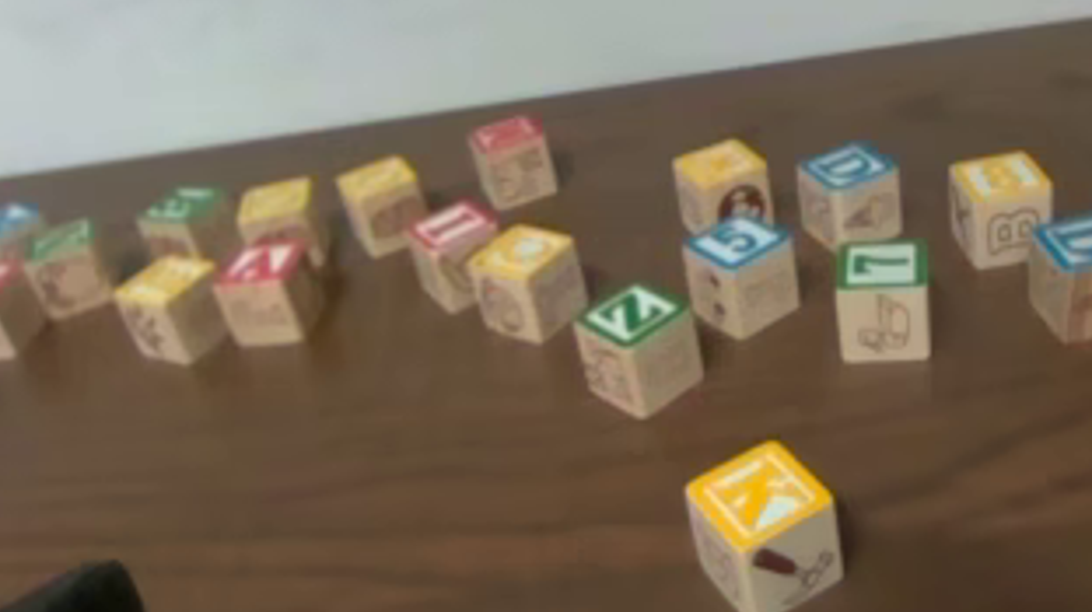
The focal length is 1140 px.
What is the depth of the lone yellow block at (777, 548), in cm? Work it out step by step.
Physical size ≈ 4.1 cm
Endpoints: (729, 462), (806, 599)
Apparent size = sqrt((806 - 729)^2 + (599 - 462)^2) = 157 px
Depth = focal length * physical size / apparent size = 1140 * 4.1 / 157 = 29.8 cm
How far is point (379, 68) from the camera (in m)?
0.618
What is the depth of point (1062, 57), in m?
0.573
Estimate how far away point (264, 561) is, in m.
0.352
